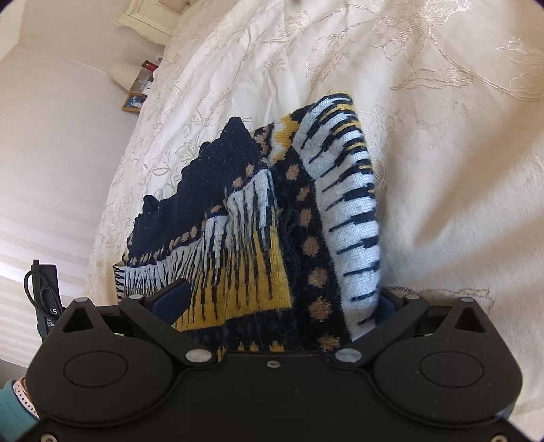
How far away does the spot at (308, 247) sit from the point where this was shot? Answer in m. 0.127 m.
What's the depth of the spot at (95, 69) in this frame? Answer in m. 1.354 m.
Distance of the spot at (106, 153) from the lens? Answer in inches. 55.7 in.
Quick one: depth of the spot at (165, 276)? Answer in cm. 26.2 cm.
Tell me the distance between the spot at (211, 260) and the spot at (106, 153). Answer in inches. 68.2 in.
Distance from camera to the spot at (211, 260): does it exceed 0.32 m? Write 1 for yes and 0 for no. 0
